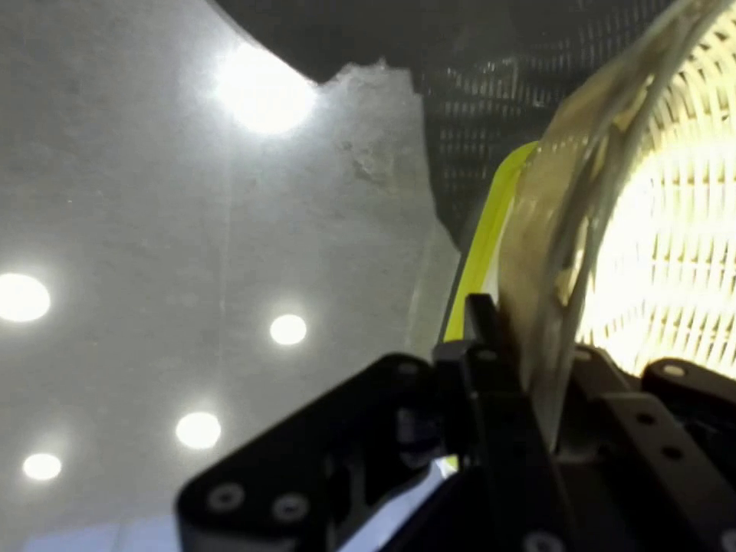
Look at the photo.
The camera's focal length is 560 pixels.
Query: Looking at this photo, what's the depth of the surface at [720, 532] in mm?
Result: About 68 mm
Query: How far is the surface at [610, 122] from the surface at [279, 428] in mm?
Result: About 87 mm
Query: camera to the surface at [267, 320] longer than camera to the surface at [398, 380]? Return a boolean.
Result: True
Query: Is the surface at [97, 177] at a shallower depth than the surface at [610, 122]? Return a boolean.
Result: False
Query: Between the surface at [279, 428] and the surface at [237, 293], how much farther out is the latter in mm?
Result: About 262 mm
